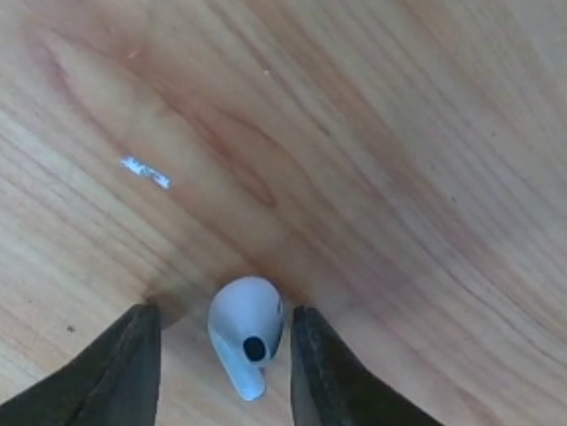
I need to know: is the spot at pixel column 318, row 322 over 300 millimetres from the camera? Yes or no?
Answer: no
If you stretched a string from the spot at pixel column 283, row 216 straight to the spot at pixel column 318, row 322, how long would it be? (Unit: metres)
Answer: 0.020 metres
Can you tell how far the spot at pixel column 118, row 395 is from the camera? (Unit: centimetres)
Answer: 10.1 centimetres
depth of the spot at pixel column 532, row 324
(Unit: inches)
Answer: 6.1 inches
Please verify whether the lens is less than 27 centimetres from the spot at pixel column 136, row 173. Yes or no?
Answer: yes
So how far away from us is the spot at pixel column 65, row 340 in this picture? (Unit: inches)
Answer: 6.0 inches
